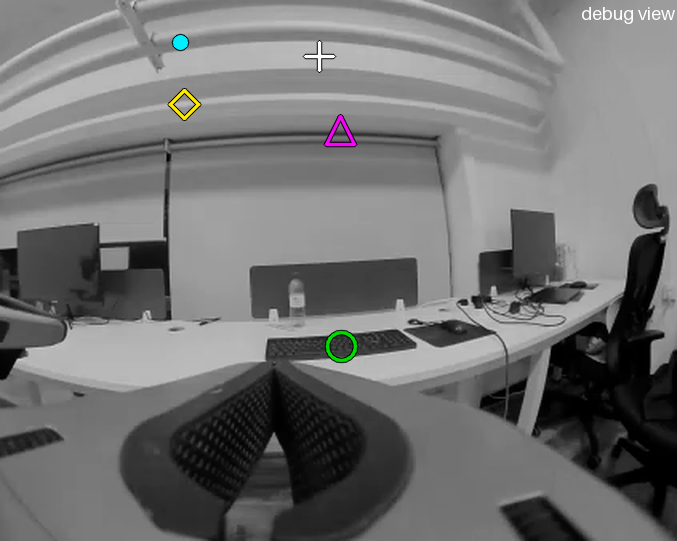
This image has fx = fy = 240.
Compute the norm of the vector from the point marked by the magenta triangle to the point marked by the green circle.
121.9 cm
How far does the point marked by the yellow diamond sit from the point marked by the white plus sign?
79.6 cm
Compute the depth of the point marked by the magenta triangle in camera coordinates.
132.4 cm
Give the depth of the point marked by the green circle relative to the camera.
73.1 cm
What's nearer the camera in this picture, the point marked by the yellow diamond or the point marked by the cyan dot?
The point marked by the cyan dot
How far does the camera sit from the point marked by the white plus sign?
101.2 cm
